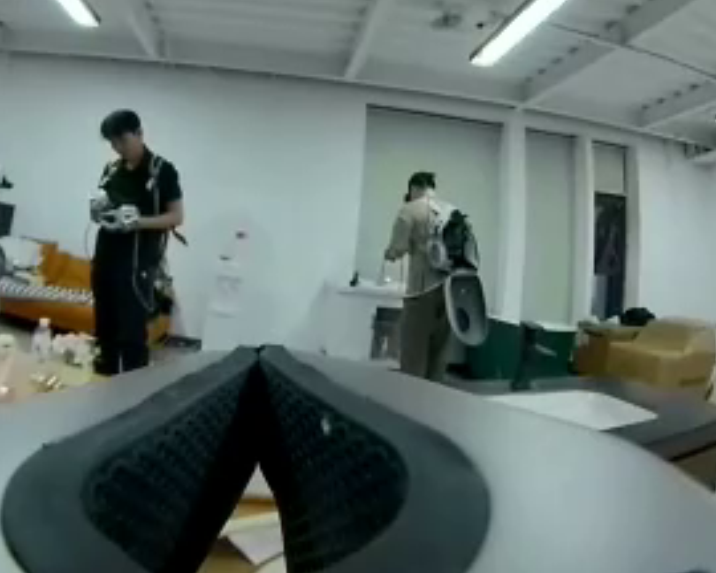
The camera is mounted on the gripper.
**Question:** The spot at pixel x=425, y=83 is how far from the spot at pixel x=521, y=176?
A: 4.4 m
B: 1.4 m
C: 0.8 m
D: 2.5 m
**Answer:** B

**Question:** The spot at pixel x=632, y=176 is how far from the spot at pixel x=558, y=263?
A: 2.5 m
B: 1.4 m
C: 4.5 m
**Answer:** B

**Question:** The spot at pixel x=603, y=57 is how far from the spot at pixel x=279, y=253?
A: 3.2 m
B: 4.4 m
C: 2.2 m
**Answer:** A

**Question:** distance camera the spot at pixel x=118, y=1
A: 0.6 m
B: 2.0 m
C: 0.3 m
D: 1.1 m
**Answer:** B

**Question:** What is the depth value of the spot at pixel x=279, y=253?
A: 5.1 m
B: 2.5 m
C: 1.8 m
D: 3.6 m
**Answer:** D

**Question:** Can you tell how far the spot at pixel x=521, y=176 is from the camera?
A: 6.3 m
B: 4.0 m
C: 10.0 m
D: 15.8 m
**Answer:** B

